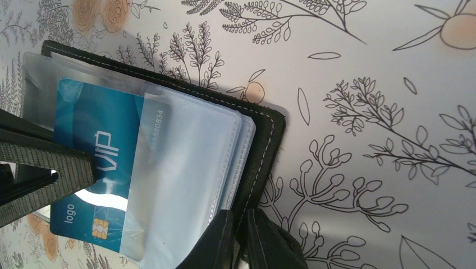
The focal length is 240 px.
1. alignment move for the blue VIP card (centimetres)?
left by 6.8 and up by 3.2
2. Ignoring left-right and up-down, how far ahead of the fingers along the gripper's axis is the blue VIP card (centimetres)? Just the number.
3.2
